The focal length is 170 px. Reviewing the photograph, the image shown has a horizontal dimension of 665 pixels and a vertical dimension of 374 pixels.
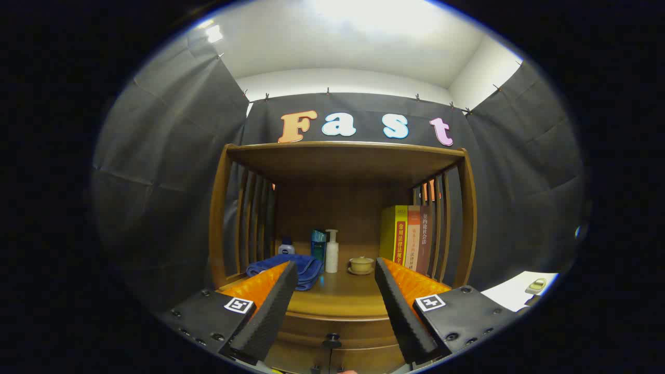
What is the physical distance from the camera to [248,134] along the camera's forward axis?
1.212m

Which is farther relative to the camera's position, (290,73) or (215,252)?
(290,73)

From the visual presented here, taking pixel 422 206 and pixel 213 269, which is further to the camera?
pixel 422 206

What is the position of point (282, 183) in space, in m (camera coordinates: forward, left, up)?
(0.705, 0.231, 0.050)

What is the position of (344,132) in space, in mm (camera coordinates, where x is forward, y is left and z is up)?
(1131, -54, 500)

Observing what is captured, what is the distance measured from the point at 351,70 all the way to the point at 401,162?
2093 millimetres

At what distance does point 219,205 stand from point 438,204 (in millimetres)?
624

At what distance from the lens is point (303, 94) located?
1.289 m

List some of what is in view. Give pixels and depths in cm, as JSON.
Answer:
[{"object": "small dark-capped bottle", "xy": [286, 247], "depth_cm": 64.1}, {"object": "counter", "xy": [340, 299], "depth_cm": 37.4}, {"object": "saucer", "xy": [361, 272], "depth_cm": 57.4}, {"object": "white pump bottle", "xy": [332, 252], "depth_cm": 62.7}, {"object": "folded blue towel", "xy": [303, 270], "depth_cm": 45.3}, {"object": "wooden cabinet", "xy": [470, 218], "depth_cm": 30.2}]

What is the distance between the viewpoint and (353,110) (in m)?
1.179

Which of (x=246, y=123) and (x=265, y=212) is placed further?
(x=246, y=123)

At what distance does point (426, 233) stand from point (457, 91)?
2.511 metres

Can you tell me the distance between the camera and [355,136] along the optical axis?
1.111 m

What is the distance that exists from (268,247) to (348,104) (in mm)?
1293

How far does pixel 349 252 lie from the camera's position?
0.672 meters

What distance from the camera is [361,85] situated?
153.3 centimetres

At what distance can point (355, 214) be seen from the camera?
2.320 feet

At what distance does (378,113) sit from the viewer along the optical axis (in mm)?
1150
